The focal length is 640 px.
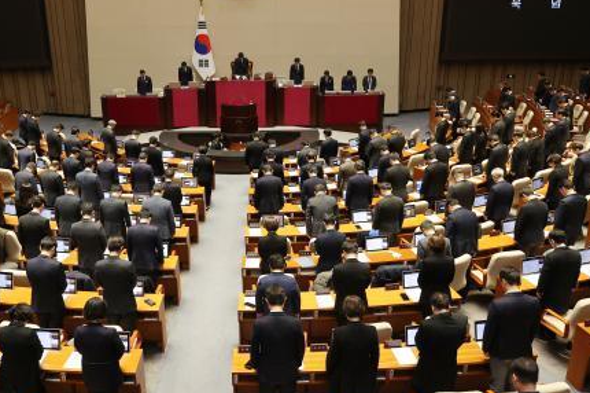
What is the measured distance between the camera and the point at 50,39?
19.8 m

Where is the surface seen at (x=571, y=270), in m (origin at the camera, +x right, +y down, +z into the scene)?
(2.92, 0.78, 7.10)

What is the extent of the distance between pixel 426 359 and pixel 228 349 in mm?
2794

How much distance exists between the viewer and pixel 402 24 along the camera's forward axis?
66.1 feet

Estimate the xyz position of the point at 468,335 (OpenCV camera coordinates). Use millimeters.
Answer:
(1664, 1344, 6380)

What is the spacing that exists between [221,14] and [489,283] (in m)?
13.9

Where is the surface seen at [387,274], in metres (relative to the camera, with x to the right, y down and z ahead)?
(1.11, 0.94, 7.90)

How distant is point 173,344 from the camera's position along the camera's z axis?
7.75 meters

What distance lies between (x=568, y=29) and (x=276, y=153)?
11747 millimetres

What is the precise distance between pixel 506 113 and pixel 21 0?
1449 centimetres

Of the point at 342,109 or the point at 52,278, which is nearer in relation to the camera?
the point at 52,278

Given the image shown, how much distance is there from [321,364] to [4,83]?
18.2 metres

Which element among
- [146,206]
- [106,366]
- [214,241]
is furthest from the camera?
[214,241]

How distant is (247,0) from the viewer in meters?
19.3

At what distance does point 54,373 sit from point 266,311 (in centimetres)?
206

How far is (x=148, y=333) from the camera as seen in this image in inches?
289

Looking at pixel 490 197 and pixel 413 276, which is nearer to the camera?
pixel 413 276

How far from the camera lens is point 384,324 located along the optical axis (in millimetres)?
6170

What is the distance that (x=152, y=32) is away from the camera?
63.8 feet

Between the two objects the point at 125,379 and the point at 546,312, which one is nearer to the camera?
the point at 125,379

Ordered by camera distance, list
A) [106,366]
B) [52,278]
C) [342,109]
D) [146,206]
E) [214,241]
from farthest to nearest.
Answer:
[342,109] → [214,241] → [146,206] → [52,278] → [106,366]

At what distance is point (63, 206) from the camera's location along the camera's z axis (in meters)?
9.12

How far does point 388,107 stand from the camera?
20466 mm
